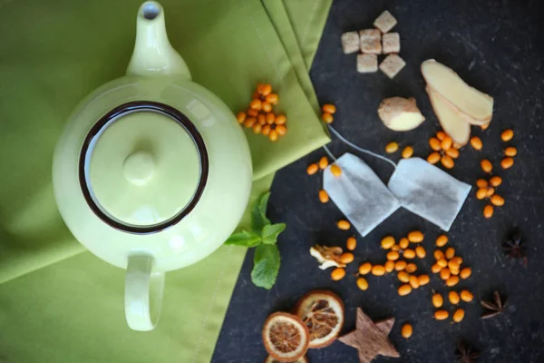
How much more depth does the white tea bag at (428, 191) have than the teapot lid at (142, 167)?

0.192 m

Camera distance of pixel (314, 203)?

0.741 m

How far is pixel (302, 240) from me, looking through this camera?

0.741 m

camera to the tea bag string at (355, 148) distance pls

0.740 m

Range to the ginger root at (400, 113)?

0.723 m

